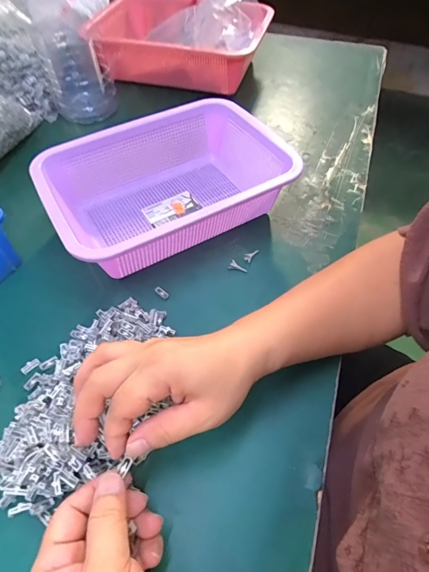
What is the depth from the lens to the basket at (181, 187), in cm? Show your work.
Edges: (54, 230), (273, 132)
True size across the view ~ 28.5 cm
Size in pixels = sqrt((273 - 54)**2 + (230 - 132)**2) = 240 px
Focal length ~ 360 px
Distance from the camera = focal length * true size / size in pixels = 360 * 28.5 / 240 = 42.8 cm
